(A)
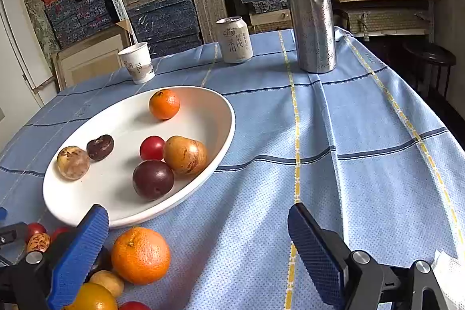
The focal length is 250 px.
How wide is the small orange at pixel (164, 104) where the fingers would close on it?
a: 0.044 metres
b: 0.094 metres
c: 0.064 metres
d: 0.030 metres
a
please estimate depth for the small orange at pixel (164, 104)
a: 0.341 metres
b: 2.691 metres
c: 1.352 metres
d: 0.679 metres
a
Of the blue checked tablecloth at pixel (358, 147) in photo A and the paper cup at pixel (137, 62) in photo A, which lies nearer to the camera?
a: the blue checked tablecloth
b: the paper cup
a
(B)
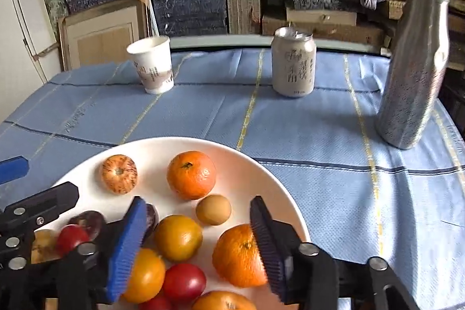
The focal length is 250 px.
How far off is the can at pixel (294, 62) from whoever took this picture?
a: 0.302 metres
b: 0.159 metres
a
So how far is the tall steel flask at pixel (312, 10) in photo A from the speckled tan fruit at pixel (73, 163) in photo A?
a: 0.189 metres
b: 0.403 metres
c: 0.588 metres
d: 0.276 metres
b
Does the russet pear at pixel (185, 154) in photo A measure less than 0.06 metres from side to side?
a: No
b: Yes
b
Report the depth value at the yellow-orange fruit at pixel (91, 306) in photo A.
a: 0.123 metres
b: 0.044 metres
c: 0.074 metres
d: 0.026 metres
a
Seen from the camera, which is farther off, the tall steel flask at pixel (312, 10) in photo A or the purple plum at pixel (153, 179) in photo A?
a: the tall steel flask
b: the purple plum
a
